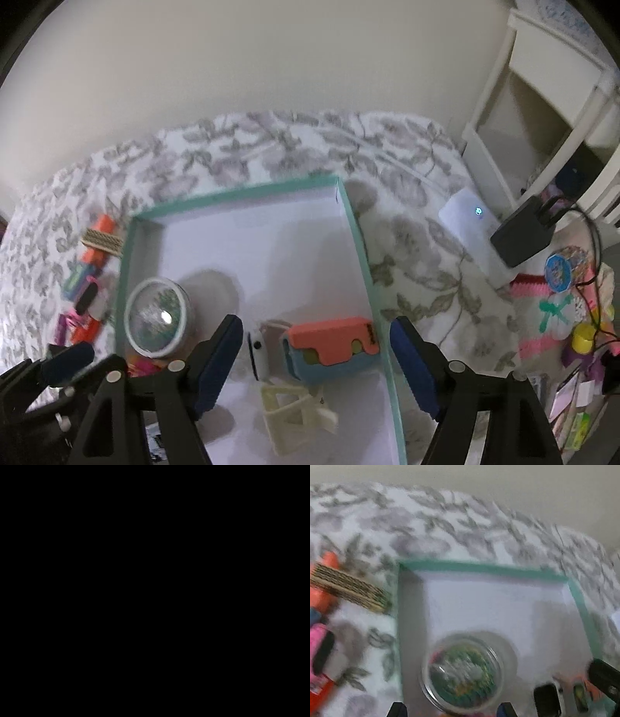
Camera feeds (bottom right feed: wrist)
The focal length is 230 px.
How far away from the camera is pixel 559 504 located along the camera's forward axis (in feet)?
1.36

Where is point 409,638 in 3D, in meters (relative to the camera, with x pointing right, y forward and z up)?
(-0.052, 0.204, -0.044)

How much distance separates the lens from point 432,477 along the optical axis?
369mm

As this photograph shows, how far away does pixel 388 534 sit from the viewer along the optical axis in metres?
0.27

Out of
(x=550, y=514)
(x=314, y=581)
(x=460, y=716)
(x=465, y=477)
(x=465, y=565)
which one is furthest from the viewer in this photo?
(x=550, y=514)

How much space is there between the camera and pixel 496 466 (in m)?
0.36

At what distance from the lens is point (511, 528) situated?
36.3 cm

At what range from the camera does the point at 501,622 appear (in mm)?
245

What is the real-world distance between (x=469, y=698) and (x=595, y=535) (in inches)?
19.28

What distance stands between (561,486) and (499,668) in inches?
14.88

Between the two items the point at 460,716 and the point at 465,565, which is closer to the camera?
the point at 460,716

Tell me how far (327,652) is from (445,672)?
0.325ft

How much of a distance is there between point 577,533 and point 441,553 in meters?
0.33

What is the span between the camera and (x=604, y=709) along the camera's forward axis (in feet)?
0.69

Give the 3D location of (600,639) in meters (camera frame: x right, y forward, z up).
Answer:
(0.202, 0.291, -0.060)

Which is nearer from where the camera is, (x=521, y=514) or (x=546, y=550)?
(x=546, y=550)

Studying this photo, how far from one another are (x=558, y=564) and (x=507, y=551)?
0.10 m

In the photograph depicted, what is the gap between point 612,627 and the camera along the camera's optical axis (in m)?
0.32

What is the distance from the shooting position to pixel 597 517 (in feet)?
1.42

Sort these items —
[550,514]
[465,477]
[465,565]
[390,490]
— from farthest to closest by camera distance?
[550,514] → [465,477] → [390,490] → [465,565]

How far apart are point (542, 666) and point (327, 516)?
1.132 ft

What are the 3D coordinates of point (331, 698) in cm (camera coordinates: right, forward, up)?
(-11.5, 15.4, -8.5)

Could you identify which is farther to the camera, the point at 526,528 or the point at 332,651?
the point at 526,528
